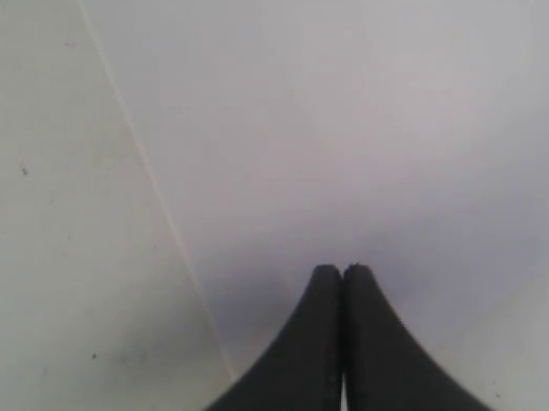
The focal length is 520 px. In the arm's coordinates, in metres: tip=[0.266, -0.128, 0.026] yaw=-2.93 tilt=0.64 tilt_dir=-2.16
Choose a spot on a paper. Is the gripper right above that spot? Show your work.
Paper: pixel (367, 96)
Where the gripper would land: (317, 295)
Offset right in the picture ≈ 0.015 m
Offset up in the picture ≈ 0.053 m
Picture right, in the arm's axes = (cos(yaw), sin(yaw)) = (cos(-2.93), sin(-2.93)) = (-0.978, -0.210)
Picture up, in the arm's axes = (-sin(yaw), cos(yaw)) = (0.210, -0.978)
Move = offset right * picture right + offset up * picture up = 0.015 * (-0.978, -0.210) + 0.053 * (0.210, -0.978) = (-0.004, -0.055) m
New position = tip + move = (0.266, -0.128) + (-0.004, -0.055) = (0.262, -0.183) m
Distance to move = sqrt((-0.004)^2 + (-0.055)^2) = 0.055 m
Lined up (within 0.02 m)? 0.055 >= 0.02, so no
